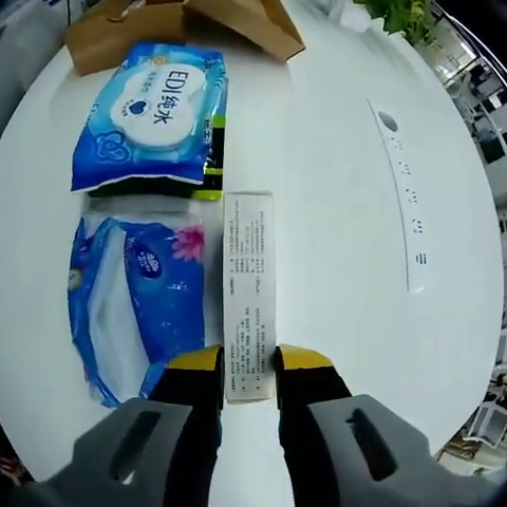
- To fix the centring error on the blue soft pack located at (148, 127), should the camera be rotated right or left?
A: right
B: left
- B
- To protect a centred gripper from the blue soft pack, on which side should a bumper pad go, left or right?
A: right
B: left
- B
